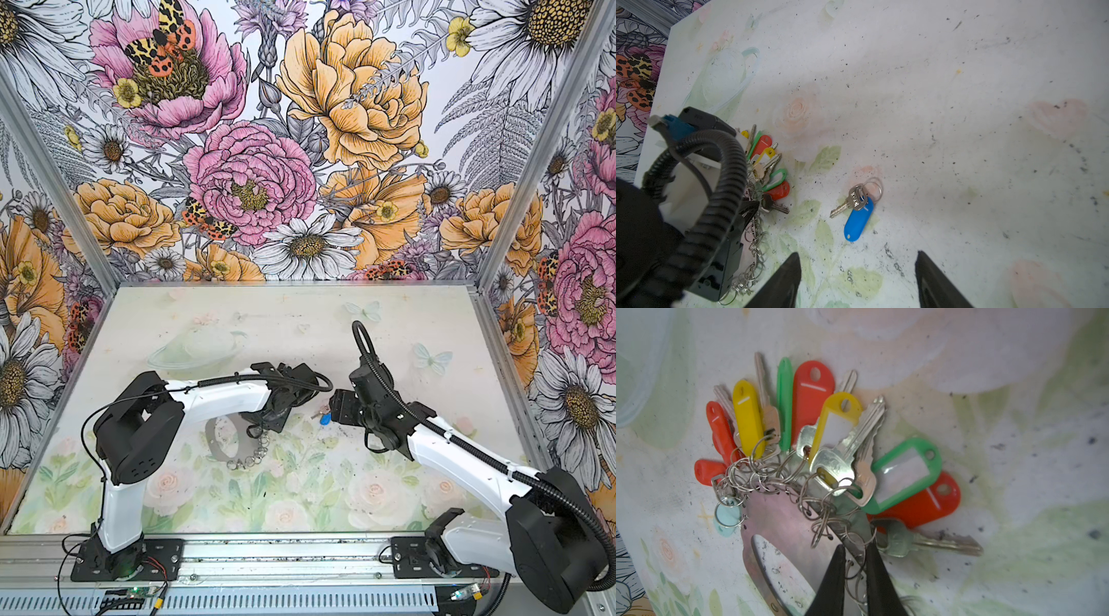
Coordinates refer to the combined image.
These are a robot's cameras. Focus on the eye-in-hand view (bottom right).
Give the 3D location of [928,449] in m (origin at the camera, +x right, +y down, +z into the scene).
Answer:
(0.033, -0.003, 0.078)

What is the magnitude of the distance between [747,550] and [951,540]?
0.164 metres

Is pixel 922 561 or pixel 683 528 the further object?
pixel 683 528

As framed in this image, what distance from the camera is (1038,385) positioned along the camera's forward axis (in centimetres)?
6.2

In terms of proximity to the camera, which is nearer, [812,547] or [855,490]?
[855,490]

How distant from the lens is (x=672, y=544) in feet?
0.735

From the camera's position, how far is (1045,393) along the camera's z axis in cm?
6.2

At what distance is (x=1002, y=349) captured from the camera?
0.064 m

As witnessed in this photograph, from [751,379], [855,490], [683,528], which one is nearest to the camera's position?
[855,490]

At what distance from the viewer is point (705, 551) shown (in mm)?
191

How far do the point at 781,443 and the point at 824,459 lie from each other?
0.100ft

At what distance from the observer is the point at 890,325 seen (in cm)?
7.6

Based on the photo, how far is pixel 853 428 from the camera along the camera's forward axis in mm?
90

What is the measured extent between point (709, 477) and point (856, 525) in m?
0.137

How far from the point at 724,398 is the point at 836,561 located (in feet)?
0.415

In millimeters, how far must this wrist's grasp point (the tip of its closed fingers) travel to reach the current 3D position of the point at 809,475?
49

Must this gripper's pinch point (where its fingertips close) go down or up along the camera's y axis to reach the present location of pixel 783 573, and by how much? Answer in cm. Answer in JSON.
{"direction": "down", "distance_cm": 4.0}

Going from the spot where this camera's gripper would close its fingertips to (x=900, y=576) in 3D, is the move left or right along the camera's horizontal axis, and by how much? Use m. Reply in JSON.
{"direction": "right", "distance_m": 0.027}

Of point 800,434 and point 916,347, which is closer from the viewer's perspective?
point 916,347

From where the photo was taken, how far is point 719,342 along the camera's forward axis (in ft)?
0.389

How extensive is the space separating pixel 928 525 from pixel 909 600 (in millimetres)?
48

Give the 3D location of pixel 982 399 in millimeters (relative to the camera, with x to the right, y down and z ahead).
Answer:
(51, -21, 69)

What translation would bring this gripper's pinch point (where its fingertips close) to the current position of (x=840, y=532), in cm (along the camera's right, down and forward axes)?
(-0.9, -0.8, 0.9)

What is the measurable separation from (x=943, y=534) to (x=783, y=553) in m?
0.117

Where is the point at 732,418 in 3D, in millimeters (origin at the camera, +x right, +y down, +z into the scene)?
(-88, -25, 124)

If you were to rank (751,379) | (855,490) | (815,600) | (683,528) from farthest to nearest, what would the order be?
(683,528)
(751,379)
(855,490)
(815,600)

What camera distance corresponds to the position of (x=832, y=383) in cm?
9.1
